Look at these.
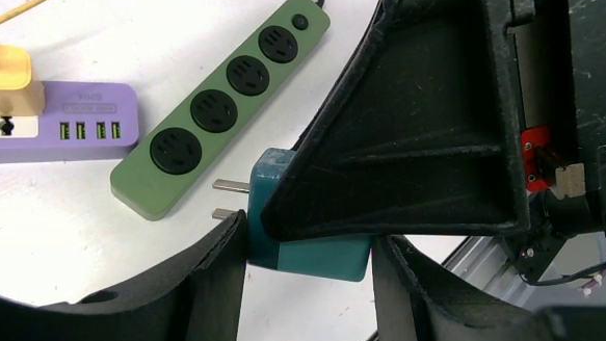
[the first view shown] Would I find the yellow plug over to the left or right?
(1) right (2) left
2
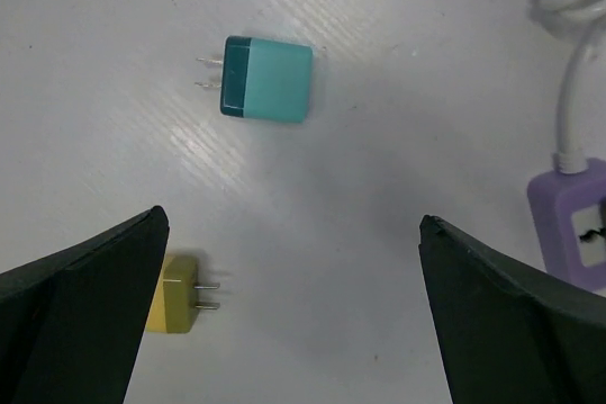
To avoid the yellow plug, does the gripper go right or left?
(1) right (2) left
1
